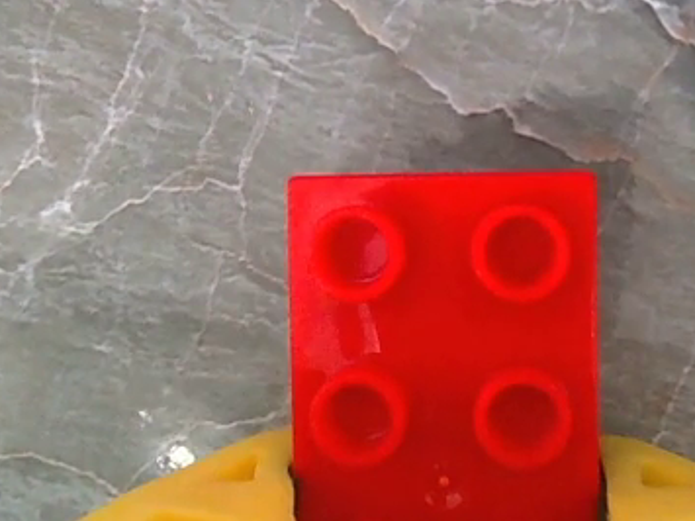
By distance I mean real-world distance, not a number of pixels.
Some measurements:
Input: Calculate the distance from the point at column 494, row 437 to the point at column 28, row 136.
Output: Around 7.3 centimeters
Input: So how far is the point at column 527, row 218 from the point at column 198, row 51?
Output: Around 5.1 centimeters
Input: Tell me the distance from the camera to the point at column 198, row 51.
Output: Around 10.0 centimeters
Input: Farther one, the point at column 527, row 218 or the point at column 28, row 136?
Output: The point at column 28, row 136
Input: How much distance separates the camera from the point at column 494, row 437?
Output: Around 7.6 centimeters
